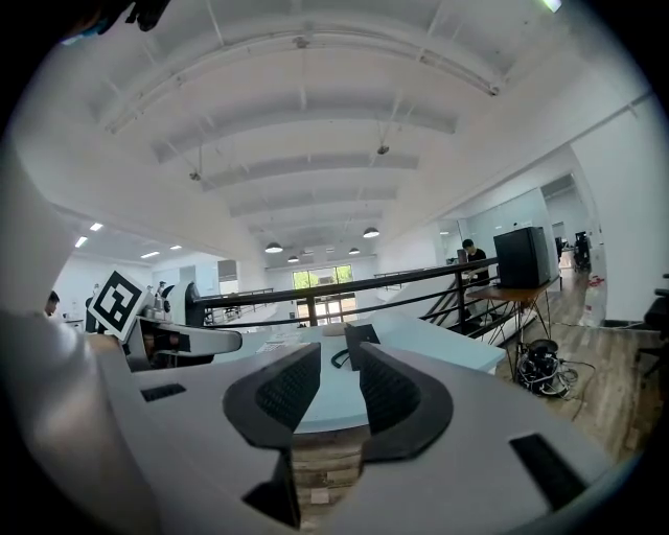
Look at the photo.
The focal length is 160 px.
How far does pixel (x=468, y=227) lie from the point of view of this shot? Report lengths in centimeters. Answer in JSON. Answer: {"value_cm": 400.5}
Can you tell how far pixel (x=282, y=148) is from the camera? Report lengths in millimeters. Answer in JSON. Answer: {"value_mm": 2735}
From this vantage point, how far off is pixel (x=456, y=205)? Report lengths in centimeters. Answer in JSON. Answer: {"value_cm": 272.3}
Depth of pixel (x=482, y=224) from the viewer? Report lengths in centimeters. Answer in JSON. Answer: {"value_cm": 350.8}
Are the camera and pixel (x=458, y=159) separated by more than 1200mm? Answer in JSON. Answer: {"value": true}
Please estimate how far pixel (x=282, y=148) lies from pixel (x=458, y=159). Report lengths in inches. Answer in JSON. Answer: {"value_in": 140.5}
